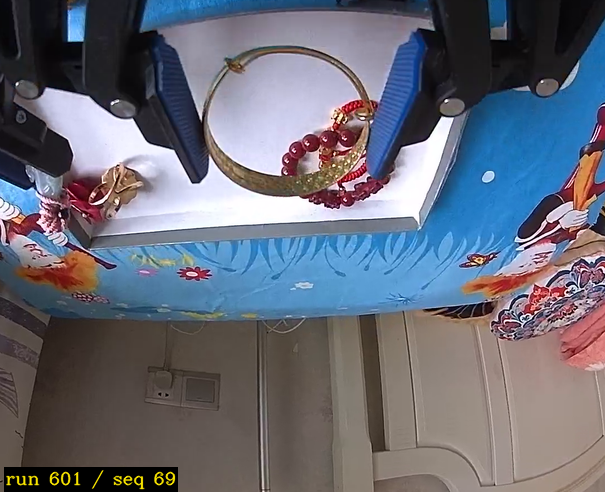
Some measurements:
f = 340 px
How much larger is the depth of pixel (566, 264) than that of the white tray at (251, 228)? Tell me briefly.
Roughly 0.243 metres farther from the camera.
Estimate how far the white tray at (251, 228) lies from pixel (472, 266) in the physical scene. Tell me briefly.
The distance is about 0.269 metres.
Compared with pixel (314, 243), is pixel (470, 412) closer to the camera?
Nope
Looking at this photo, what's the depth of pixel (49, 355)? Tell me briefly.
The depth is 0.674 metres.
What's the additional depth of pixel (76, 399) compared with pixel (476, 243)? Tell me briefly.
About 0.296 metres further away.
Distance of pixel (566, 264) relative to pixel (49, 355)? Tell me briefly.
It comes to 1.190 metres.
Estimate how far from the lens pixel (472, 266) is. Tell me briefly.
About 0.378 metres.
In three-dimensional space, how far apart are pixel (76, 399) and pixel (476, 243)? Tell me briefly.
roughly 0.875 metres
